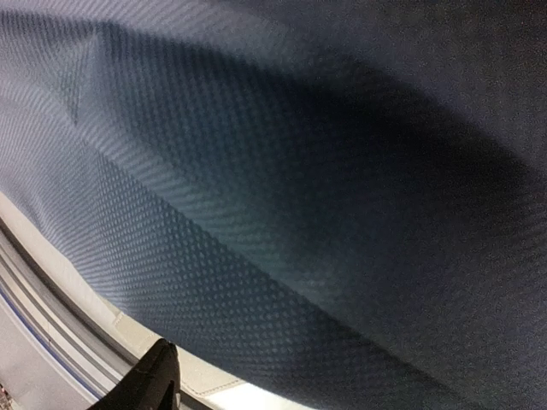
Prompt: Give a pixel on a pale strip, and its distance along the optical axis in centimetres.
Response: <206, 385>, 14cm

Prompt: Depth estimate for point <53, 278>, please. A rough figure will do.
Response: 16cm.

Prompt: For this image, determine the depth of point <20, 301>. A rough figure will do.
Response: 18cm.

